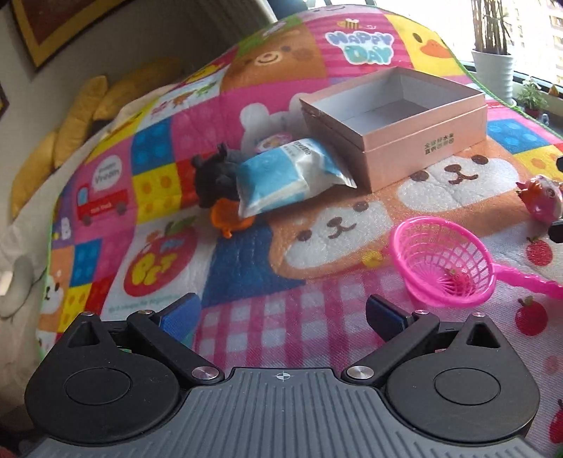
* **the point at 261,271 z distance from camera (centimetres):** 24.3
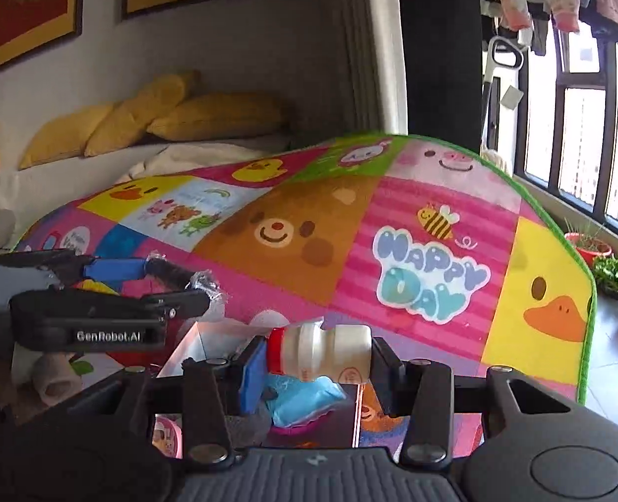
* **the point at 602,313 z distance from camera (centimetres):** 130.6
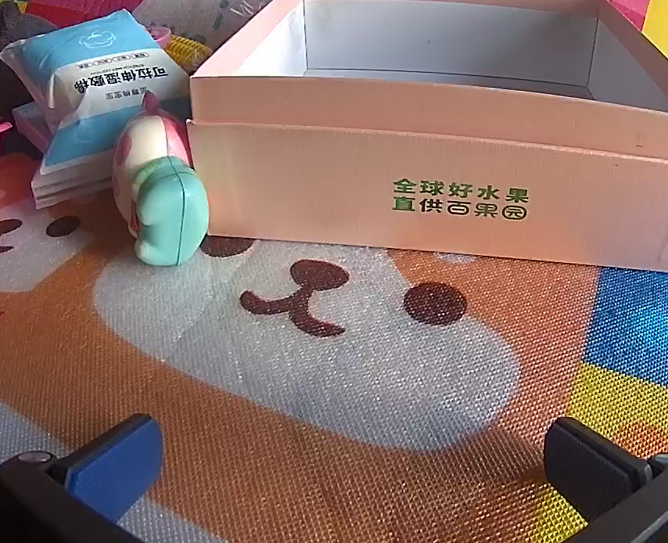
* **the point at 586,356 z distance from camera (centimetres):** 17.5
